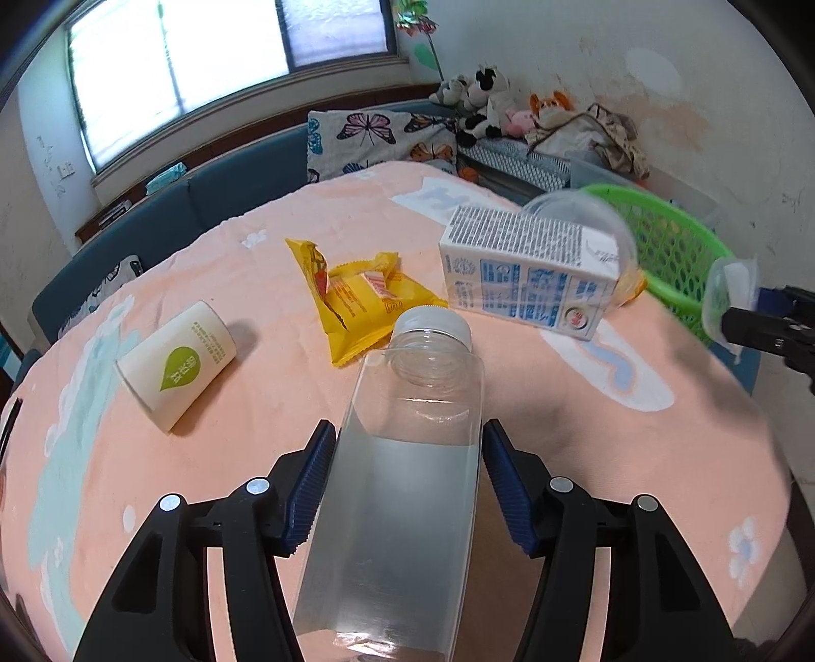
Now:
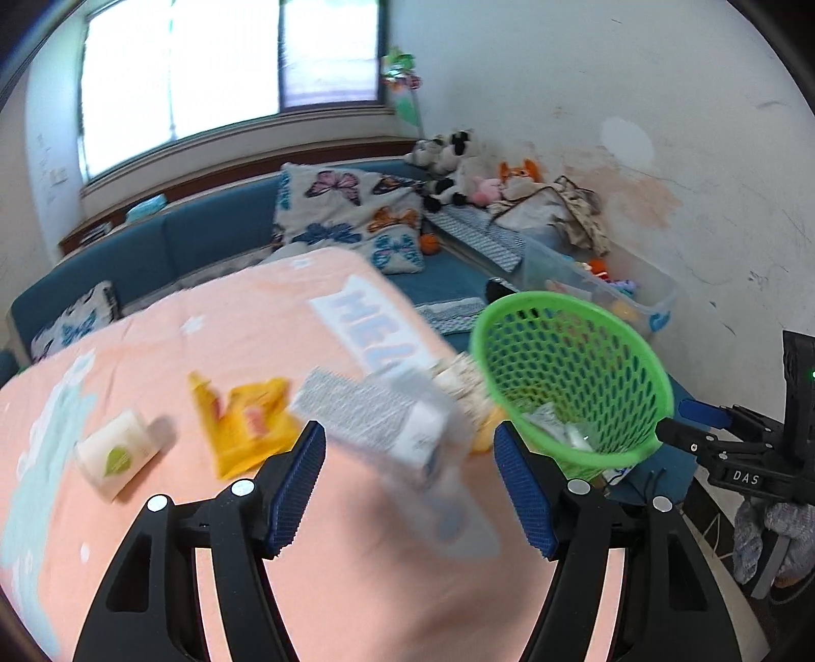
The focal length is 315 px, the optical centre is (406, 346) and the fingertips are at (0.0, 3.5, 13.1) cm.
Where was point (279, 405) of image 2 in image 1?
[396, 275]
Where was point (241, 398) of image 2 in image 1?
[347, 273]
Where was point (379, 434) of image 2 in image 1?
[559, 254]
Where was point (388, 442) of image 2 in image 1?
[573, 260]
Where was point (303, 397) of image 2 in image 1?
[455, 231]
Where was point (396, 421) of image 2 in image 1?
[570, 242]
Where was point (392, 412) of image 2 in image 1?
[563, 235]
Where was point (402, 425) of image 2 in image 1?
[578, 246]
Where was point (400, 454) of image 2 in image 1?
[590, 269]
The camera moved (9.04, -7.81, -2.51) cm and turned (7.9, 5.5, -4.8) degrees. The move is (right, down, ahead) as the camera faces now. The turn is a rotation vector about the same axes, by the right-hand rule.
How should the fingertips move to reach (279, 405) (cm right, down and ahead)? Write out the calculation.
Match in image 1: (396, 275)
Lens distortion: too large to triangulate
Depth by eye ≈ 27.2 cm
Right of the camera ≈ -11.8 cm
Down from the camera ≈ 5.5 cm
Offset = (right, down, depth) - fingertips = (-11.8, 5.5, 27.2) - (0.0, 3.5, 13.1) = (-11.8, 2.0, 14.1) cm
Would the fingertips close on that exact spot? no
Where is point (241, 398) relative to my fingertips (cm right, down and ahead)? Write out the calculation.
Match in image 1: (347, 273)
Lens distortion: too large to triangulate
Depth by eye ≈ 26.5 cm
Right of the camera ≈ -15.6 cm
Down from the camera ≈ 4.9 cm
Offset = (right, down, depth) - fingertips = (-15.6, 4.9, 26.5) - (0.0, 3.5, 13.1) = (-15.6, 1.4, 13.4) cm
Would the fingertips close on that exact spot? no
